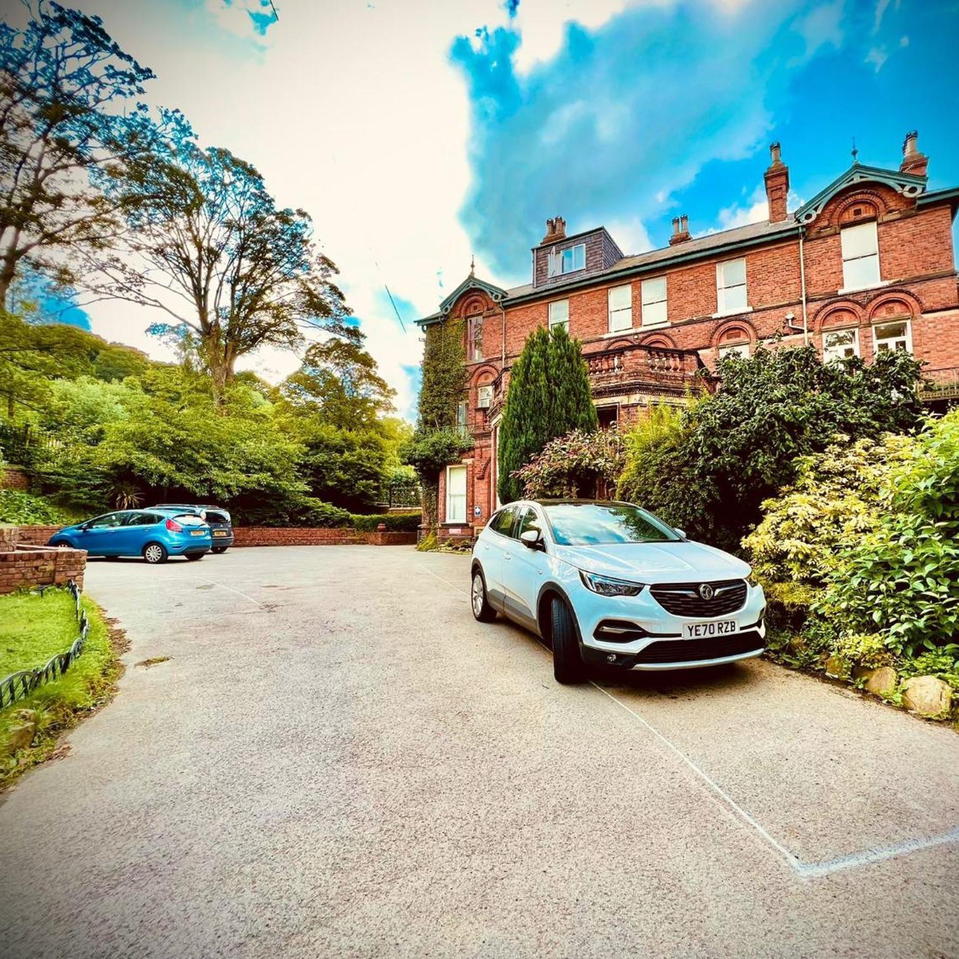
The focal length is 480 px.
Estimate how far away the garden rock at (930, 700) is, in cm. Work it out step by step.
Opposite edges: (901, 697), (951, 697)
Physical size: about 36.7 cm
Apparent size = 951 - 901 = 50 px
Depth = focal length * physical size / apparent size = 480 * 36.7 / 50 = 352.3 cm
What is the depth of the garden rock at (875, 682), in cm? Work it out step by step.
Opposite edges: (856, 680), (898, 680)
Physical size: about 34.0 cm
Apparent size = 898 - 856 = 42 px
Depth = focal length * physical size / apparent size = 480 * 34.0 / 42 = 388.6 cm
